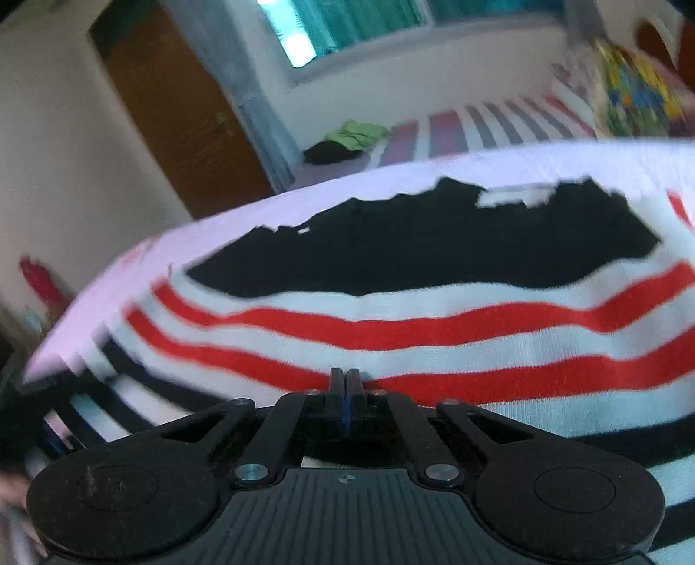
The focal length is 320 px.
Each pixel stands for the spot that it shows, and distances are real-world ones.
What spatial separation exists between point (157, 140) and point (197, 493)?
269.3 centimetres

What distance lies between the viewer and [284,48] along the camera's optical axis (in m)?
1.451

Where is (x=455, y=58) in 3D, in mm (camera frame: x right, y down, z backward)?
(552, -1274, -1290)

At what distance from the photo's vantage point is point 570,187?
0.644 ft

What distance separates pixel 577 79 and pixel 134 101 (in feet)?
9.158

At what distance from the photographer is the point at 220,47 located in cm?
130.0

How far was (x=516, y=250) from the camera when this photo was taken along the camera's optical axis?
0.178 metres

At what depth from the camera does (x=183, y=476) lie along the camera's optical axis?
5.0 centimetres

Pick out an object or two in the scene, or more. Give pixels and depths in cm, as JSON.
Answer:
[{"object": "garment", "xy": [434, 330], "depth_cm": 15.5}, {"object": "sheet", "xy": [173, 243], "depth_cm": 49.4}]

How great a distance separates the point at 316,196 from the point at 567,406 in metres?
0.339

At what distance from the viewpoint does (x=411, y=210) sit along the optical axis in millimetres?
252

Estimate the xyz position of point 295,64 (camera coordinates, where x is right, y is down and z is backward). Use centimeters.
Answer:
(-32.3, -139.0, -152.1)

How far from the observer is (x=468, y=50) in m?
1.235

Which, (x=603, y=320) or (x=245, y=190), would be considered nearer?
(x=603, y=320)

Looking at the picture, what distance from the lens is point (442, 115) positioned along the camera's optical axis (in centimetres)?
144.5

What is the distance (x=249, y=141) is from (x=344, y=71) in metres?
0.755

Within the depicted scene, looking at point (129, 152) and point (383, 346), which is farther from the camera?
point (129, 152)

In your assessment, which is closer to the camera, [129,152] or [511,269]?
[511,269]
